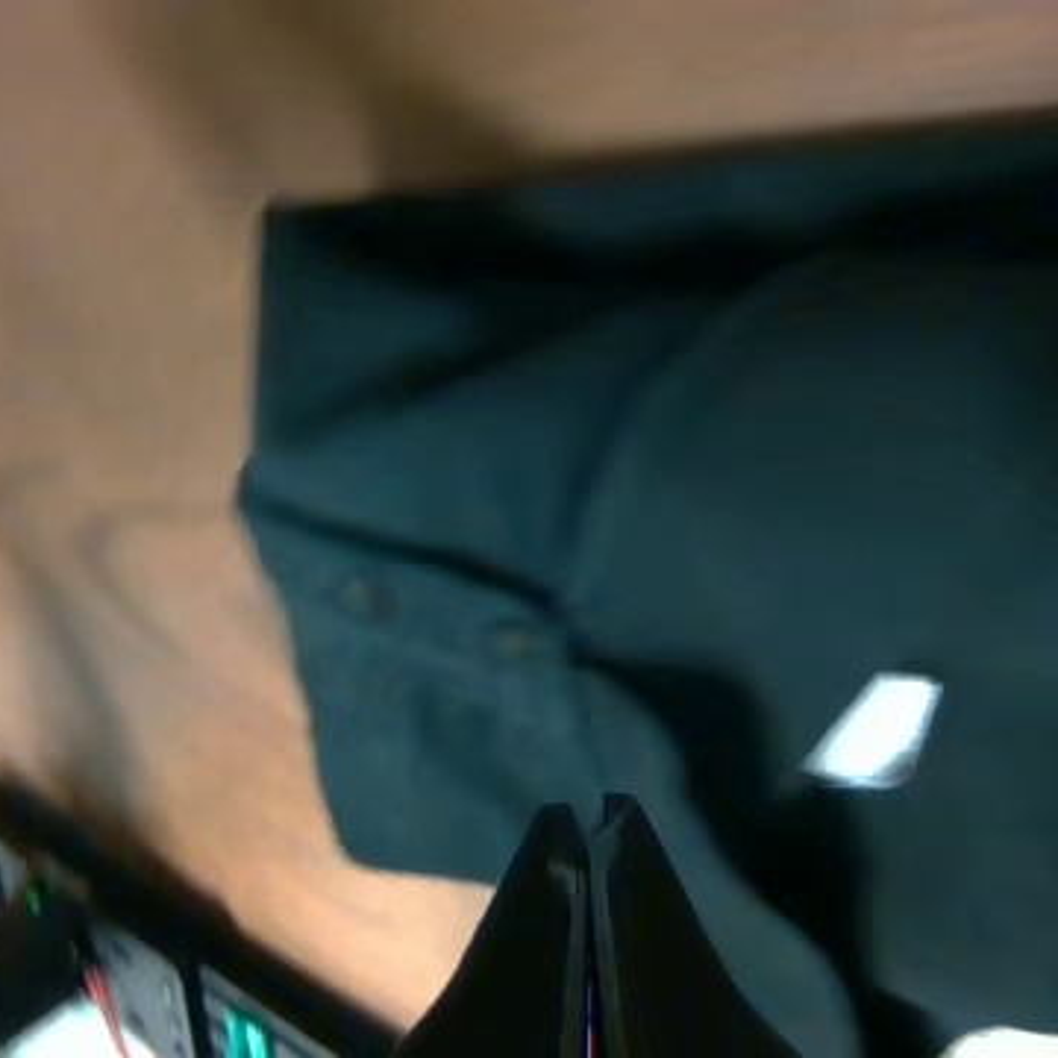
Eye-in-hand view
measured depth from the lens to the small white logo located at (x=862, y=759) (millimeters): 199
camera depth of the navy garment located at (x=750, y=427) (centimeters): 18.4
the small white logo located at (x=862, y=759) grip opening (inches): 0.6
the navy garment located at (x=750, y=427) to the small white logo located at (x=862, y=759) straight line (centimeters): 7.4
